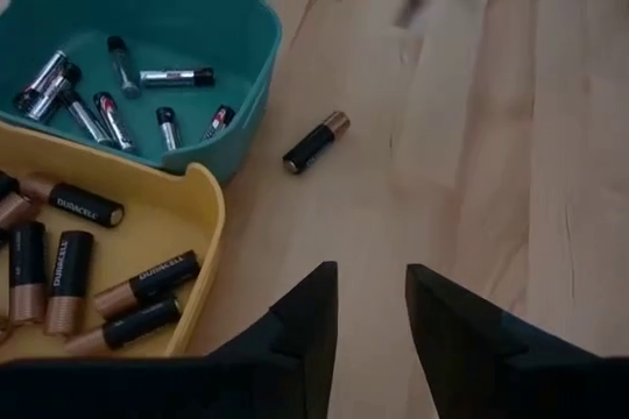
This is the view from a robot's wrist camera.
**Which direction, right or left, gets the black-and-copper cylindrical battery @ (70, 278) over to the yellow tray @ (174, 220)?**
Right.

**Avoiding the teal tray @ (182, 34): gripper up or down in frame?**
Down.

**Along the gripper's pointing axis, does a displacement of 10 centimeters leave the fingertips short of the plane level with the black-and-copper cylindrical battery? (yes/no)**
No.

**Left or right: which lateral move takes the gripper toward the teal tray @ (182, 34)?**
Left.

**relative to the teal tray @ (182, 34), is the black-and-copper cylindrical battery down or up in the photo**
Down.

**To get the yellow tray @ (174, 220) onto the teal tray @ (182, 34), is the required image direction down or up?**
Up.

